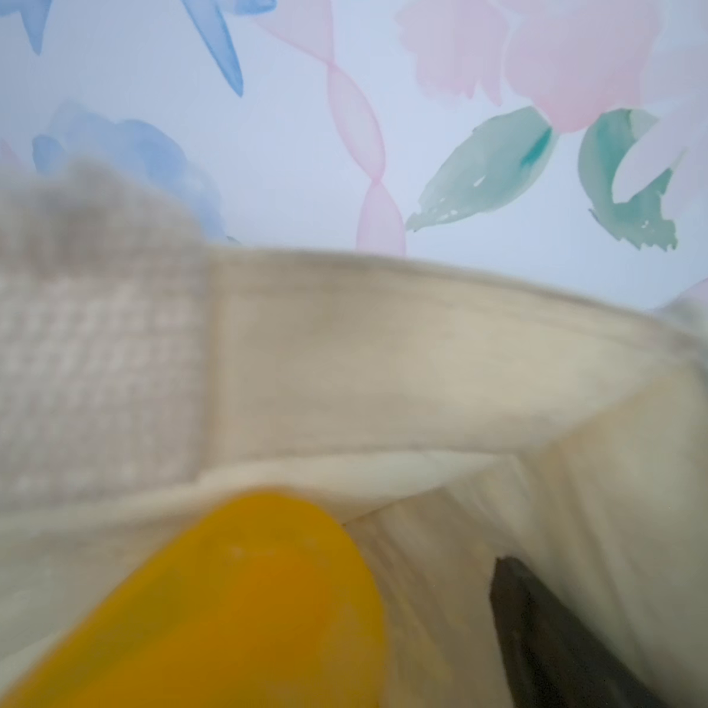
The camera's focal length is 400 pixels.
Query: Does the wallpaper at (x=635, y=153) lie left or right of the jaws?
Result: right
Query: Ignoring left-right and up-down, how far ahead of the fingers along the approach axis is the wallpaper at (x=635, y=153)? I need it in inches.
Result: 7.0
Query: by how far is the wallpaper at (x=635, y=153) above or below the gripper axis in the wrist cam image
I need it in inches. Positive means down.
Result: -3.3
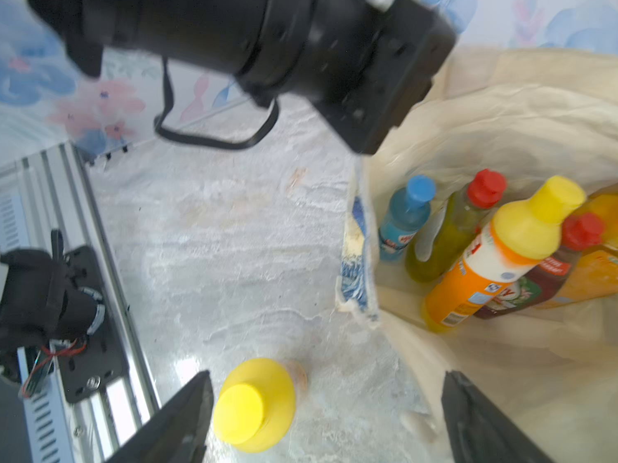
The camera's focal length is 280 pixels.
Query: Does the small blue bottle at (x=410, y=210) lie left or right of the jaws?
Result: right
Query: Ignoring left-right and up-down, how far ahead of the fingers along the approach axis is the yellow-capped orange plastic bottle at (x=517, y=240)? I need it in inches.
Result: 5.9
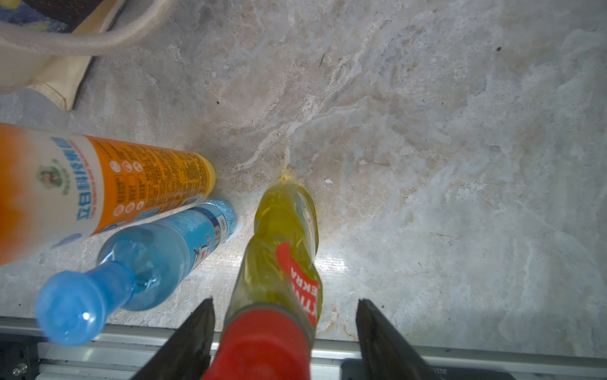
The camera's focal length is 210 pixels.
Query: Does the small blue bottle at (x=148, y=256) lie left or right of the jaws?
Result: left
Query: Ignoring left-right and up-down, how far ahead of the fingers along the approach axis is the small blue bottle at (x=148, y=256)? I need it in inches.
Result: 1.3
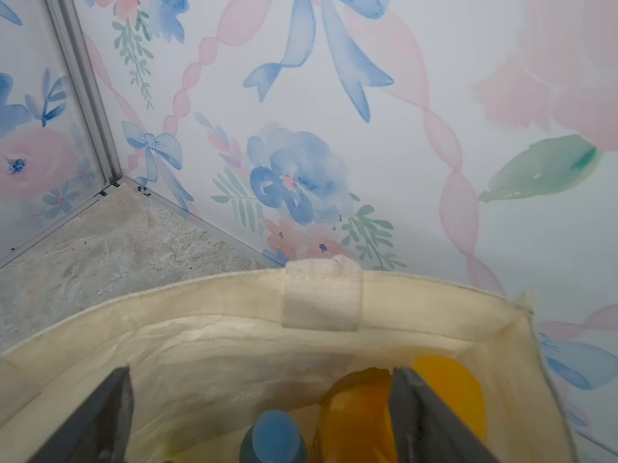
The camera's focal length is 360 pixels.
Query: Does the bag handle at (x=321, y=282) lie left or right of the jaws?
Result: right
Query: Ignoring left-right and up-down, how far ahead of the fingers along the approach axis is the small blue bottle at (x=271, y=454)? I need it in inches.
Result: 2.8
